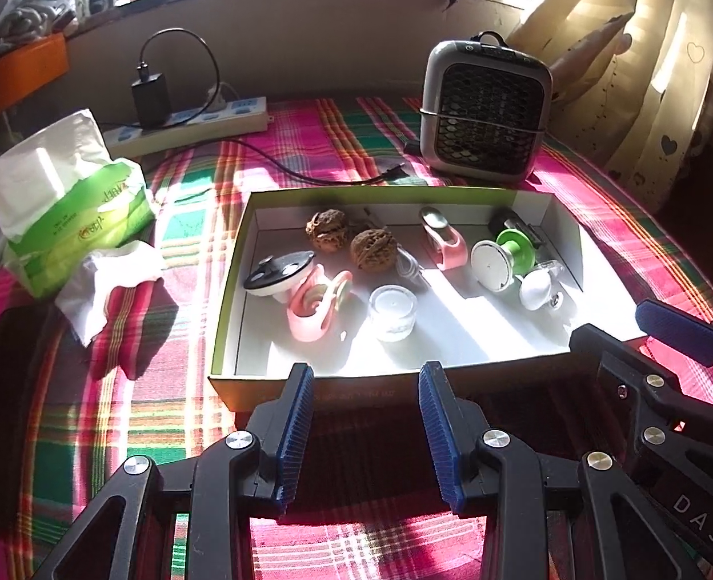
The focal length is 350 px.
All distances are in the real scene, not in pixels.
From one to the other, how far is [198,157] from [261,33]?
268 millimetres

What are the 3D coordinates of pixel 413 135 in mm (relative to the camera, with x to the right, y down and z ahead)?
(69, -187, 394)

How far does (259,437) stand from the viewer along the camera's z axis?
8.1 centimetres

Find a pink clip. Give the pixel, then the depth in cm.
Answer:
[316,306], 18.7 cm

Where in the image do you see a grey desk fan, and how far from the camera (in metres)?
[486,114], 0.266 metres

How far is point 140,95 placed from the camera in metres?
0.326

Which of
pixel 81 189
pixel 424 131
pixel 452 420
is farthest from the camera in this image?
pixel 424 131

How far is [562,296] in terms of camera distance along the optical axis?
0.673 feet

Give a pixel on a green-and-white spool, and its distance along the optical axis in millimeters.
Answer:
[500, 259], 201 millimeters

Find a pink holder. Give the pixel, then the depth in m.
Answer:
[446, 242], 0.219 m

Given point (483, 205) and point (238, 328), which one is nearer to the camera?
point (238, 328)

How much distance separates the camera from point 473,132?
0.278 m

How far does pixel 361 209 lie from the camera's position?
246mm

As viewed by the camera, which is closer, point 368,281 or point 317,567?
point 317,567

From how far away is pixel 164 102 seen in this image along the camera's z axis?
0.361 m

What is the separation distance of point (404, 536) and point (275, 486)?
0.304 feet

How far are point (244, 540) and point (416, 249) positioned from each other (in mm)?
216

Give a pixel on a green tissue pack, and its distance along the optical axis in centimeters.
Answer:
(69, 202), 21.1 centimeters

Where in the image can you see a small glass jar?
(393, 312)

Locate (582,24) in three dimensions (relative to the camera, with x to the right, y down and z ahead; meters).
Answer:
(0.380, -0.448, 0.374)

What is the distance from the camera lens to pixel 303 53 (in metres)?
0.469

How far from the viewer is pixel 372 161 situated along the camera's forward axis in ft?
1.087
